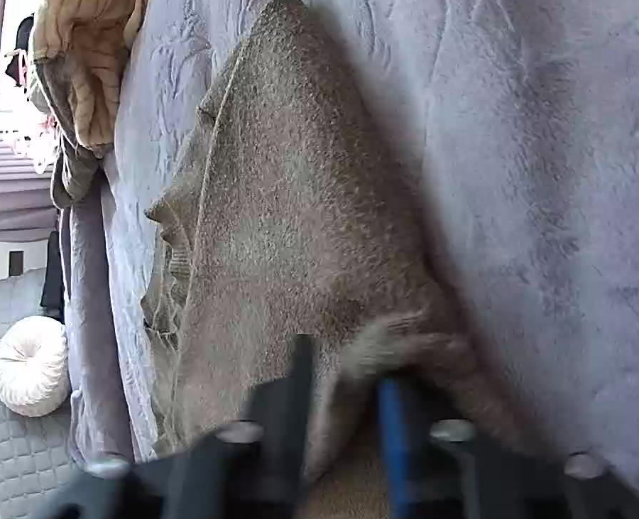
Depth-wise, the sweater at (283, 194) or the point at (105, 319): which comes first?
the sweater at (283, 194)
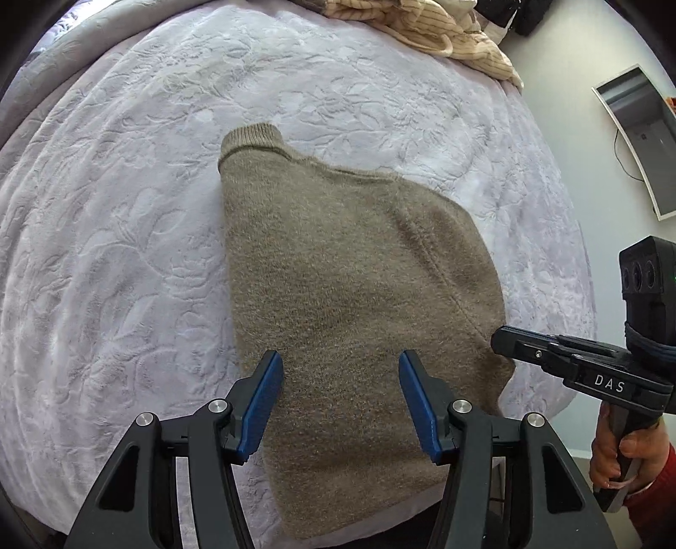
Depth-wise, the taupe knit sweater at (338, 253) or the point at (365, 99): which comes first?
the taupe knit sweater at (338, 253)
